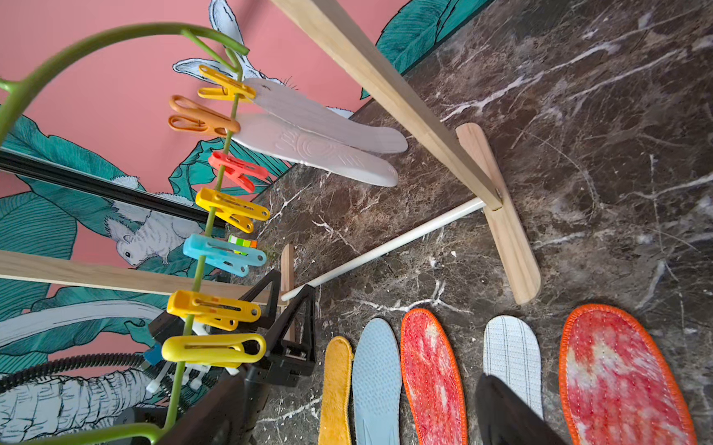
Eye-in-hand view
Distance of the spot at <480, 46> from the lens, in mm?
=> 404mm.
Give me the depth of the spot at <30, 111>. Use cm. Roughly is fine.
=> 56cm.
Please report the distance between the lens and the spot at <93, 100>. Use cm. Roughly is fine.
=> 55cm.
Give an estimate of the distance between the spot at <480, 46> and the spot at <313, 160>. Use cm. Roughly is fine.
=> 34cm.
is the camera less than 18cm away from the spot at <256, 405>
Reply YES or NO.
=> NO.
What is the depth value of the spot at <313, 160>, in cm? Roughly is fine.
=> 21cm.
